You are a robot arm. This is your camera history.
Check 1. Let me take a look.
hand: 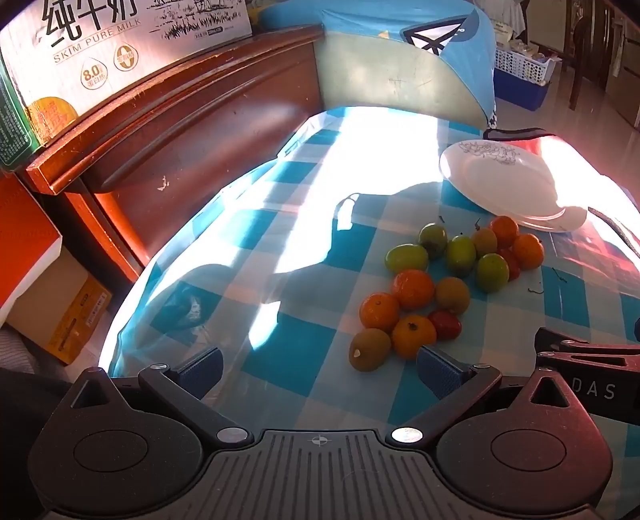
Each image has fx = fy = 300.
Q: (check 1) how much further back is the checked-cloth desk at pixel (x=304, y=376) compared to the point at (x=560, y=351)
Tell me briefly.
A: Just about 82 millimeters.
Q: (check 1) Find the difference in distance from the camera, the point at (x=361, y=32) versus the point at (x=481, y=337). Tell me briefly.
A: I'd say 175 millimeters.
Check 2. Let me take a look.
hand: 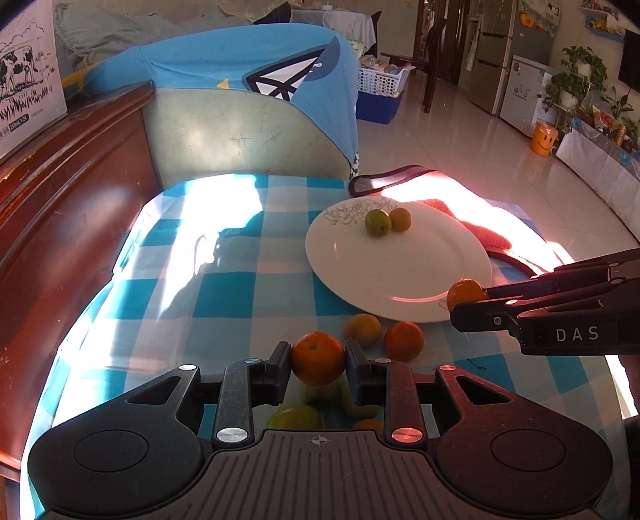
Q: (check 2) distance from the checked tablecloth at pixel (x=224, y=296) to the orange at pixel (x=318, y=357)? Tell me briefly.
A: Estimated: 165 millimeters.
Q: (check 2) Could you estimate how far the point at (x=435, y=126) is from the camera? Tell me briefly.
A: Close to 1751 millimeters.
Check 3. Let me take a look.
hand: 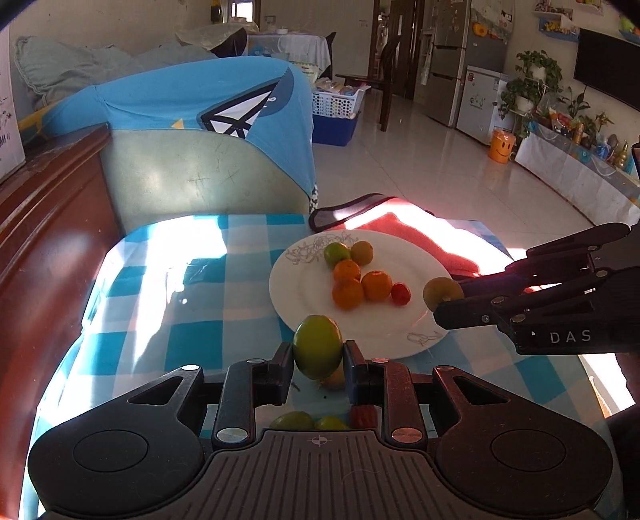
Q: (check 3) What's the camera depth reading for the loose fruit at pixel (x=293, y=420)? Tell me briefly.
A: Roughly 192 millimeters from the viewpoint.
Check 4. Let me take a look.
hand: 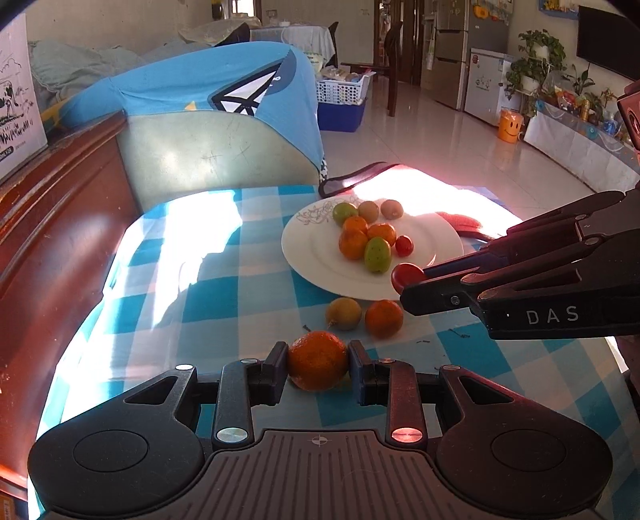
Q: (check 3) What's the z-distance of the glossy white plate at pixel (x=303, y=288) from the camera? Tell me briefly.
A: That's 316 millimeters.
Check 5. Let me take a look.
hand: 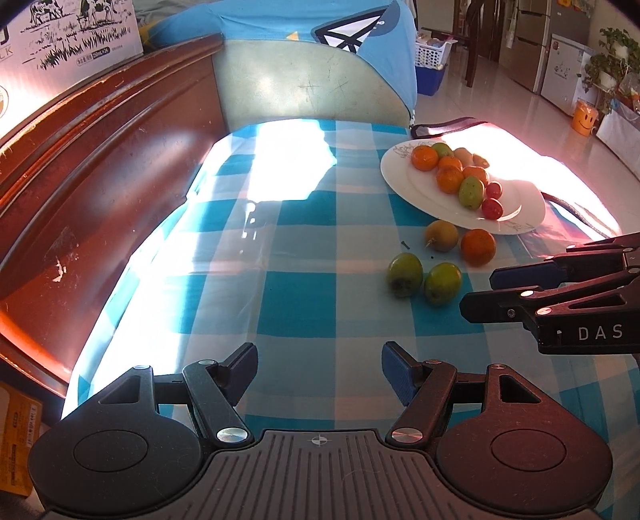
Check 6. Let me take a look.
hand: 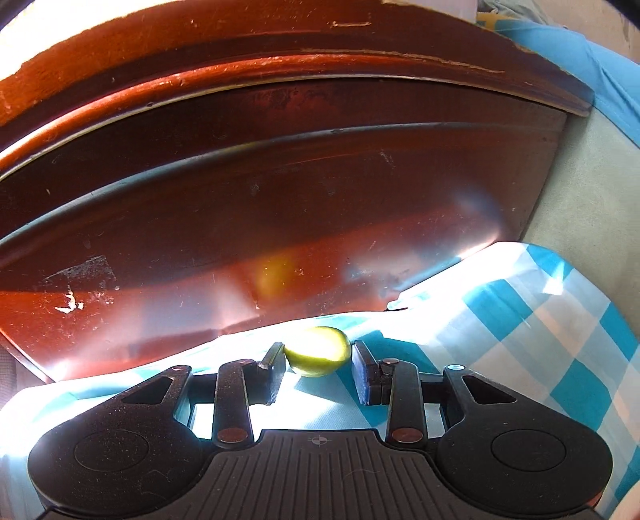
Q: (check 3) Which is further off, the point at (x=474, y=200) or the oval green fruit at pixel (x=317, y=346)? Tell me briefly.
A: My answer is the point at (x=474, y=200).
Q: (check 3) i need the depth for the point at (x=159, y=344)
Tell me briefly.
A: I'd say 255 millimeters.
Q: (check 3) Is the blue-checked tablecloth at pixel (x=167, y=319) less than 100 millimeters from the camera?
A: no
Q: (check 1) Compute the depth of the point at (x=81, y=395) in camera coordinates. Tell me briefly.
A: I'd estimate 63 millimeters.
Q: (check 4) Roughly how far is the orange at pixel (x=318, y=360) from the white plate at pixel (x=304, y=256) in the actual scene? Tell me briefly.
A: Looks like 188 millimeters.
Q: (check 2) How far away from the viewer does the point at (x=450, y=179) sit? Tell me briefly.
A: It's 391 millimeters away.
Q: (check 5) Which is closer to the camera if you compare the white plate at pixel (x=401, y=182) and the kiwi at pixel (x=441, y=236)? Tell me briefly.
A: The kiwi, it seems.
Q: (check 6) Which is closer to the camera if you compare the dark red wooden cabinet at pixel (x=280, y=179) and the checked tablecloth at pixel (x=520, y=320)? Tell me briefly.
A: The nearer one is the dark red wooden cabinet.
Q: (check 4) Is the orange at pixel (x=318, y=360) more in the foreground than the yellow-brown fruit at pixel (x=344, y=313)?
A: yes
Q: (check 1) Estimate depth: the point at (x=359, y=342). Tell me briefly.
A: Somewhere near 193 millimeters.
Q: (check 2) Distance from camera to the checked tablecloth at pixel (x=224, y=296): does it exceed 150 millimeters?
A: yes
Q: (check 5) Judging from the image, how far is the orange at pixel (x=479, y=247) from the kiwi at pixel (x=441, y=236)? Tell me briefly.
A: That's roughly 34 millimeters.
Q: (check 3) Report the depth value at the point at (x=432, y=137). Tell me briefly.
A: Around 2232 millimeters.
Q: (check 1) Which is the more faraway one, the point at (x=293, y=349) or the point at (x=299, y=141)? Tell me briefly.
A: The point at (x=299, y=141) is more distant.
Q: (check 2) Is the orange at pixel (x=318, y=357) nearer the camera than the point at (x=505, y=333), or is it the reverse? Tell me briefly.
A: Pretty sure it's the orange at pixel (x=318, y=357).
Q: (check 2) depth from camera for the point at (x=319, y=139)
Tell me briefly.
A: 399 millimeters.
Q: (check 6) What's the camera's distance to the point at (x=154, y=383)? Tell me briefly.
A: 79 millimeters or so.
